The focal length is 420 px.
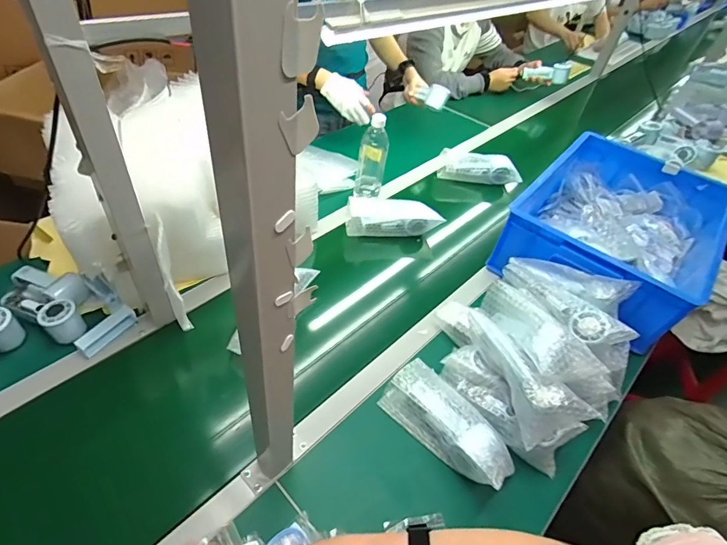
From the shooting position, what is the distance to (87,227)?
561 millimetres

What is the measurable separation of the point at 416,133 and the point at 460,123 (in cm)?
20.7

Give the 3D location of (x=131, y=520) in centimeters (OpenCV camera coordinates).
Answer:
(-57.6, 61.5, 99.7)

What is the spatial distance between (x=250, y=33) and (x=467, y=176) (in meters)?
1.050

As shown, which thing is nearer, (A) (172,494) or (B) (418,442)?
(B) (418,442)

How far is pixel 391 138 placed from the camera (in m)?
1.774

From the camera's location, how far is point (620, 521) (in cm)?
102.1

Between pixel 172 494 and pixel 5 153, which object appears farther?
pixel 5 153

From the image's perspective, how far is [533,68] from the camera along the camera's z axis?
5.188 feet

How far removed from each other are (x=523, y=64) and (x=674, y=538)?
1688 mm

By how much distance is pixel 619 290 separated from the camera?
0.765 metres

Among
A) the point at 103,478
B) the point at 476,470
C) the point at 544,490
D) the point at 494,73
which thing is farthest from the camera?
the point at 494,73

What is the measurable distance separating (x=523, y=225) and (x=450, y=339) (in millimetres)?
267

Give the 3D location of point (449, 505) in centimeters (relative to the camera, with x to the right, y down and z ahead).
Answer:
(12.3, 34.2, 62.7)

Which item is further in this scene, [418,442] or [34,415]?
[34,415]

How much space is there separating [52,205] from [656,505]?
1.295 m

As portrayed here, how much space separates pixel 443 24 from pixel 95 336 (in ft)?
4.783

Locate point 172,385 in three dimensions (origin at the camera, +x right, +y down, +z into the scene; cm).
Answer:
(-43.1, 25.4, 91.4)

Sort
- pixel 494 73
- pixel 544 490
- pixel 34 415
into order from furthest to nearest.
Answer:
pixel 494 73 → pixel 34 415 → pixel 544 490

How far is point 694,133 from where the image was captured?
52.94 inches

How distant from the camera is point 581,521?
1076 millimetres

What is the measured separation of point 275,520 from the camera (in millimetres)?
565

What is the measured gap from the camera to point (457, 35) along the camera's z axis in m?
1.578
